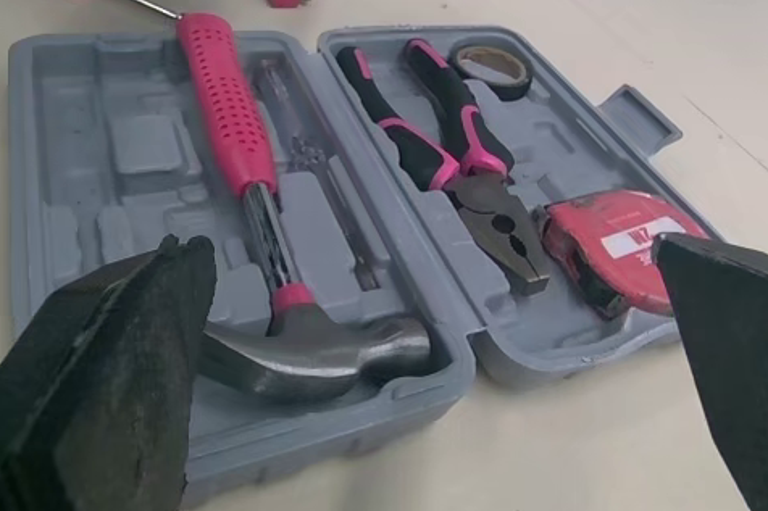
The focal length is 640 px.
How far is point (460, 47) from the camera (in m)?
0.334
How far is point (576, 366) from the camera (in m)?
0.191
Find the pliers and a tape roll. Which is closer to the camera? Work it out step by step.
Pliers: at (468, 170), depth ≈ 25.8 cm
Tape roll: at (509, 73), depth ≈ 33.1 cm
Depths: 25.8 < 33.1
Answer: pliers
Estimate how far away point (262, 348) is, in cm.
17.2
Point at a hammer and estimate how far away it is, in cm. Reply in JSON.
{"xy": [307, 360], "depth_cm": 17.4}
